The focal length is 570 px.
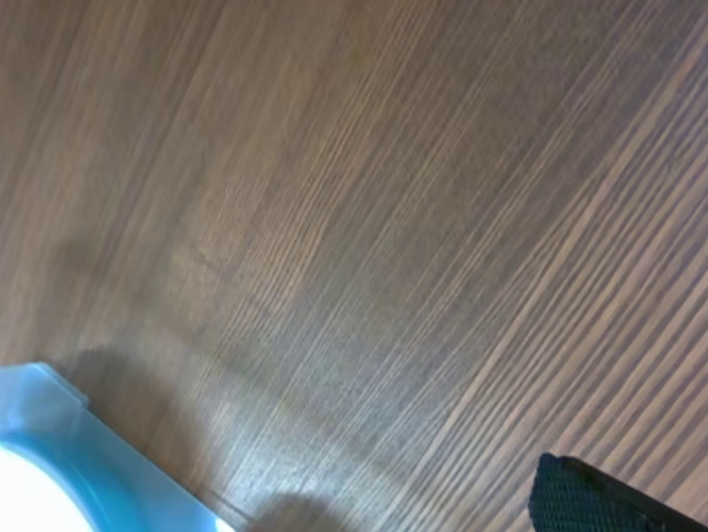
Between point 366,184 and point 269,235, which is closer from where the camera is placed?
point 366,184

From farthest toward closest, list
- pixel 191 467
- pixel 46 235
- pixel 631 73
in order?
pixel 46 235, pixel 191 467, pixel 631 73

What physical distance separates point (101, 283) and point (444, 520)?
0.30m

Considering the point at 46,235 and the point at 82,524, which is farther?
the point at 46,235

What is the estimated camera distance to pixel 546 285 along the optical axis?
319 millimetres

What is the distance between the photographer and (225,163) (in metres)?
0.38

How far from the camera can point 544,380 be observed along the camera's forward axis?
32.3 cm

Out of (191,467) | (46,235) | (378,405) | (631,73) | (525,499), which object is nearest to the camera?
(631,73)

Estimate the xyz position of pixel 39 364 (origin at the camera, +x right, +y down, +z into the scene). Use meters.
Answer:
(-0.268, 0.084, 0.455)

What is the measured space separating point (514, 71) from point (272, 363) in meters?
0.23

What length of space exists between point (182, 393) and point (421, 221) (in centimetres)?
21.4

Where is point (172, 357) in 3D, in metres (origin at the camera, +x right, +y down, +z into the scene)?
(-0.135, 0.068, 0.410)

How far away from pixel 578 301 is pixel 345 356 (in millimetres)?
135

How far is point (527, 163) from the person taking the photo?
31.8cm

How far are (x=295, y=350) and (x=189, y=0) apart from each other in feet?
0.82

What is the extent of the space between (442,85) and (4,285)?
1.323 ft

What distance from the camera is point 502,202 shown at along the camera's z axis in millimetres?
324

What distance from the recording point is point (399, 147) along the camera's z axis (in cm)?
34.1

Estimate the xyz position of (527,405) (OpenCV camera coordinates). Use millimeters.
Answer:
(92, 76, 326)

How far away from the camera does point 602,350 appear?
31.2 cm

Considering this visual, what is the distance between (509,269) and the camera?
1.065 feet

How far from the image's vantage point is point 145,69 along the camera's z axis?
0.40 metres

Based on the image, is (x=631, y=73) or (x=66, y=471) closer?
(x=631, y=73)
